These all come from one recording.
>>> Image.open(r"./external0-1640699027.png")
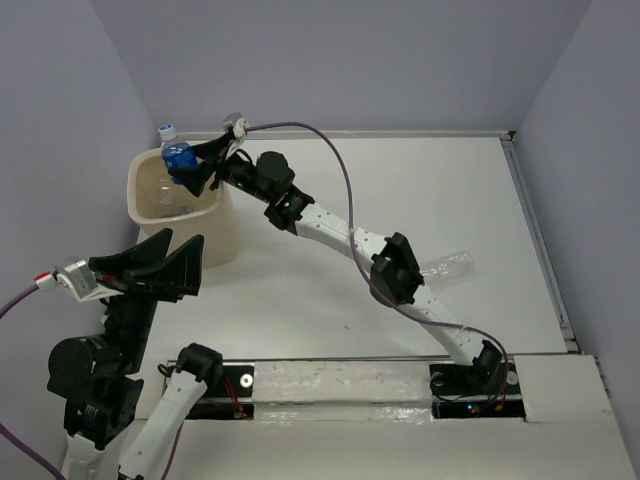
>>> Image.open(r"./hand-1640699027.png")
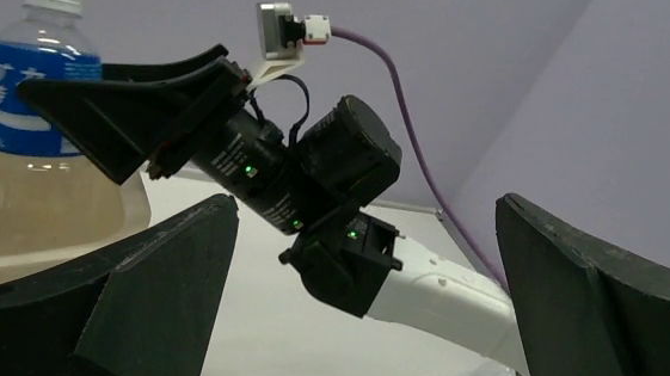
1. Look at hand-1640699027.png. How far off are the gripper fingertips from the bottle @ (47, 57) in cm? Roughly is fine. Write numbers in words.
twenty-seven centimetres
